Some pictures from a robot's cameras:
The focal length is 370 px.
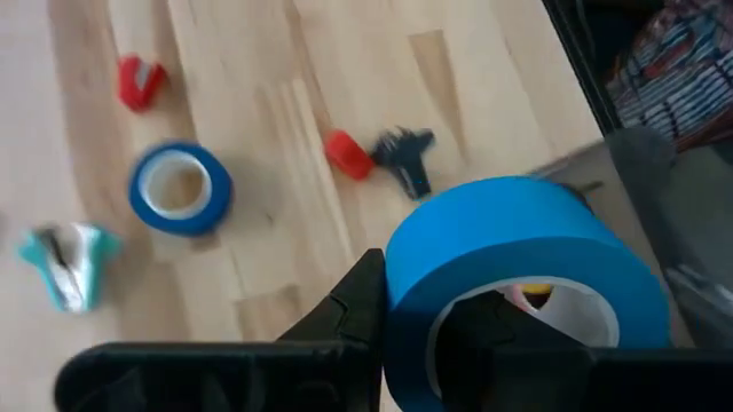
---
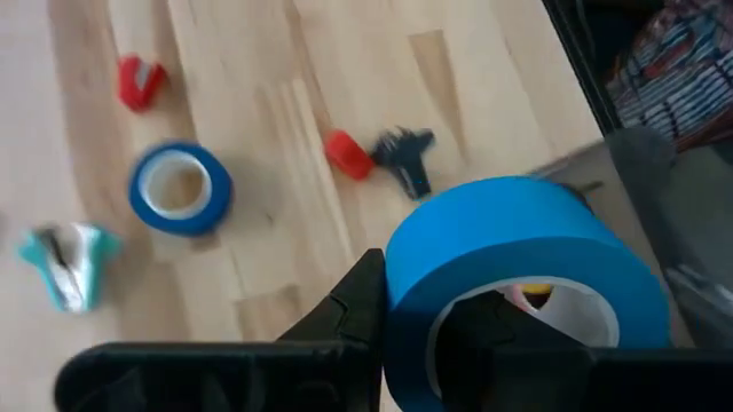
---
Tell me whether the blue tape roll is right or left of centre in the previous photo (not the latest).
left
